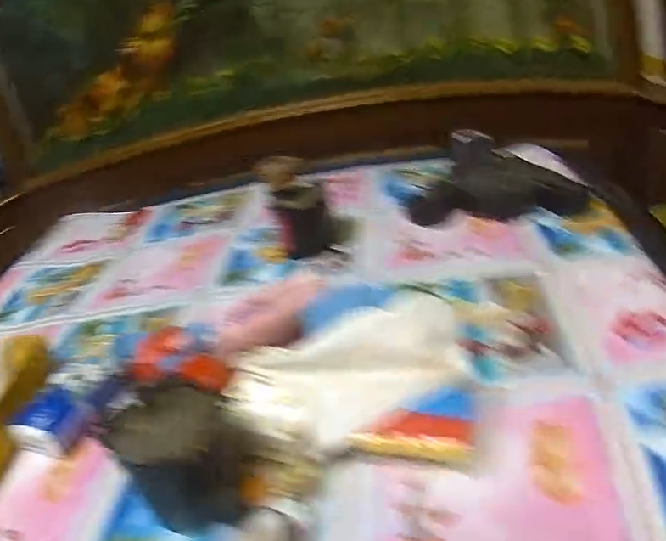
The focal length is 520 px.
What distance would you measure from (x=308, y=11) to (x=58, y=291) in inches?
41.73

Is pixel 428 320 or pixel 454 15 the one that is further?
pixel 454 15

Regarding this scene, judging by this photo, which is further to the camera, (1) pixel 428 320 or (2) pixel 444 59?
(2) pixel 444 59

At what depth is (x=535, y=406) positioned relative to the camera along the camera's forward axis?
0.289m

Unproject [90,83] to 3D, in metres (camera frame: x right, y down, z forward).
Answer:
(-0.672, -0.596, 1.377)

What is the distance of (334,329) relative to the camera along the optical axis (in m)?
0.317

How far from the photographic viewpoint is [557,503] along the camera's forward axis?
0.227m

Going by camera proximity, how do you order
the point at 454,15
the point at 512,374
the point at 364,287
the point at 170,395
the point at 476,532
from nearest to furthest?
1. the point at 476,532
2. the point at 170,395
3. the point at 512,374
4. the point at 364,287
5. the point at 454,15

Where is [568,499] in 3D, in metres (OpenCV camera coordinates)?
(0.123, 0.105, 0.227)

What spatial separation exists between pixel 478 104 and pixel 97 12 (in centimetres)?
104.8

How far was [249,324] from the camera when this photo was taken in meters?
0.343

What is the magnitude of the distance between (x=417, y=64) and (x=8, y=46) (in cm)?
119.9

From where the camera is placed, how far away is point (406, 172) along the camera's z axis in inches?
26.63

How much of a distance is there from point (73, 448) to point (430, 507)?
24.8 centimetres

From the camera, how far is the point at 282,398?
294 millimetres

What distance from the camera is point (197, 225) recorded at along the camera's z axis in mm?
650

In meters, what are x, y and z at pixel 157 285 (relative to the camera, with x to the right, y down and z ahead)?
(-0.178, 0.012, 0.519)

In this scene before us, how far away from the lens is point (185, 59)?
53.25 inches

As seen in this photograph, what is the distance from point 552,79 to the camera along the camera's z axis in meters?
1.259

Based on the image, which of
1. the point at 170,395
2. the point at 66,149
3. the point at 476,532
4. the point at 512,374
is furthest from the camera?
the point at 66,149

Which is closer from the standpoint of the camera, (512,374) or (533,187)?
(512,374)

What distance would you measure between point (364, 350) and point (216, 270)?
0.254 metres

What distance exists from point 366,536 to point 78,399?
0.230m
